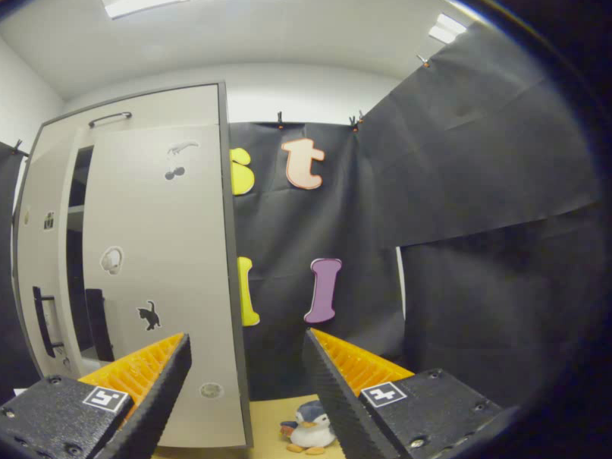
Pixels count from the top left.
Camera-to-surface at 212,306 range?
34.4 cm.
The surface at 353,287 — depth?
95.5 cm.
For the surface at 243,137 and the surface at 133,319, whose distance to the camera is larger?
The surface at 243,137.
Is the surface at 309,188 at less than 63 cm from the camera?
No.
